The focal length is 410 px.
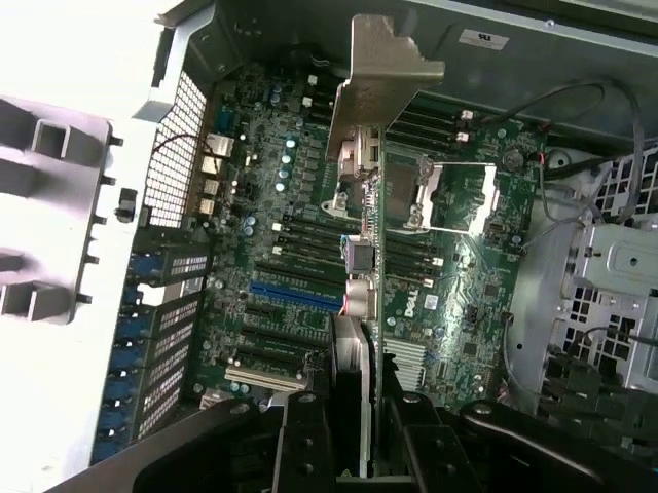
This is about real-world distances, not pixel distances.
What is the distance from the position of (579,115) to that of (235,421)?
383mm

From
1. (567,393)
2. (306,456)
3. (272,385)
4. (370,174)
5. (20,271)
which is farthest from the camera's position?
(20,271)

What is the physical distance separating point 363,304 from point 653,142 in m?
0.360

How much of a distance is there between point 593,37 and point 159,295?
316mm

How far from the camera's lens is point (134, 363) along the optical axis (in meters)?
0.269

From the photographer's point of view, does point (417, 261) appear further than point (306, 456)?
Yes

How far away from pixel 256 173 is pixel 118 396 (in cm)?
21.5

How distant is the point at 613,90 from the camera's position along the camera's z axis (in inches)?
11.51

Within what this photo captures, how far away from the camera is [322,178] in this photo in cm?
37.6

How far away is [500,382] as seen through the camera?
37.9 centimetres

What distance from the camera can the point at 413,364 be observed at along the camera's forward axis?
374mm

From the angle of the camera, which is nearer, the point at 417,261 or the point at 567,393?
the point at 567,393

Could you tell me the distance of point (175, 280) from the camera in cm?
29.6

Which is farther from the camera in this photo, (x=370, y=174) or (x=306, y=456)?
(x=370, y=174)

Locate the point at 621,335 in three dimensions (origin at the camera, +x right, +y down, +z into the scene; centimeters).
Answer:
(23.6, 6.7, 32.2)

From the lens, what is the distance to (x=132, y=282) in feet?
0.867

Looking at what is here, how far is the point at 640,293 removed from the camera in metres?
0.303

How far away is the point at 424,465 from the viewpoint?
7.8 cm

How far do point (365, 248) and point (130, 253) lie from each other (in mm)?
153

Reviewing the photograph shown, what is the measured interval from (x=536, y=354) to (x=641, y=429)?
105 millimetres

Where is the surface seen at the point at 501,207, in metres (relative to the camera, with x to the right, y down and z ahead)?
(0.162, -0.041, 0.378)

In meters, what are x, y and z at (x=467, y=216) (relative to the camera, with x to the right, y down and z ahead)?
(0.130, -0.033, 0.377)

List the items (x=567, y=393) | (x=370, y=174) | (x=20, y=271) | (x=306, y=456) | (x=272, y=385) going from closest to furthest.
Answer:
(x=306, y=456)
(x=370, y=174)
(x=567, y=393)
(x=272, y=385)
(x=20, y=271)
